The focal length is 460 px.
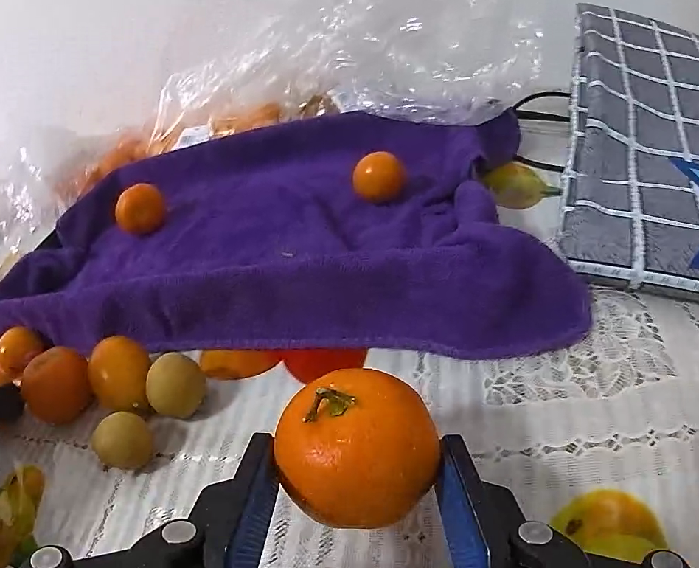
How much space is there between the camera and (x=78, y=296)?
217mm

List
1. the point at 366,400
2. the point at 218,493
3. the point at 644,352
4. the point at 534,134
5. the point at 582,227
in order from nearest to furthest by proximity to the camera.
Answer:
the point at 218,493
the point at 366,400
the point at 644,352
the point at 582,227
the point at 534,134

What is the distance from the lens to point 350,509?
9.2 cm

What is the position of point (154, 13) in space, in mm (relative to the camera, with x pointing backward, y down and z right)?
(-464, -348, -244)

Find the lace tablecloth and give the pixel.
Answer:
(680,456)

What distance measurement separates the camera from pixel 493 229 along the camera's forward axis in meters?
0.17

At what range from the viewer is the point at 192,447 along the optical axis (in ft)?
0.55

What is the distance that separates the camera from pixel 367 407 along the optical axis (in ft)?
0.34

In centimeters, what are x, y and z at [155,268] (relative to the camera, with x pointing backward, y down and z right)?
(-28.4, -1.3, -12.8)

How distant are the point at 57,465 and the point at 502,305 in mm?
213

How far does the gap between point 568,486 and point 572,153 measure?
0.20m

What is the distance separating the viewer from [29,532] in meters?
0.14

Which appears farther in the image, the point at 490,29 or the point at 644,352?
the point at 490,29

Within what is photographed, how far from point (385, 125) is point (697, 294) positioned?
0.24 m

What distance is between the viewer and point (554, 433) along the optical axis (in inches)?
5.43

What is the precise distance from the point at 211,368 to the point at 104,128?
0.54m

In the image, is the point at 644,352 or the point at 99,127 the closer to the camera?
the point at 644,352

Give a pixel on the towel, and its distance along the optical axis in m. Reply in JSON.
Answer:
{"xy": [275, 271], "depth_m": 0.186}

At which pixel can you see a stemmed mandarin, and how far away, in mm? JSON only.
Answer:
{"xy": [357, 448], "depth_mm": 94}

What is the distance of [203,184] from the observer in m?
0.38
